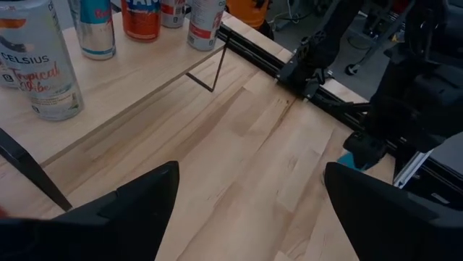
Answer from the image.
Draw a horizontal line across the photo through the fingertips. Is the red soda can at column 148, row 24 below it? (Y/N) N
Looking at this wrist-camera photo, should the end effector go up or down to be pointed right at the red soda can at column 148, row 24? up
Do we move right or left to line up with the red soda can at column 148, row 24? left
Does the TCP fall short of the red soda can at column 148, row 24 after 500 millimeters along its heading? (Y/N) N
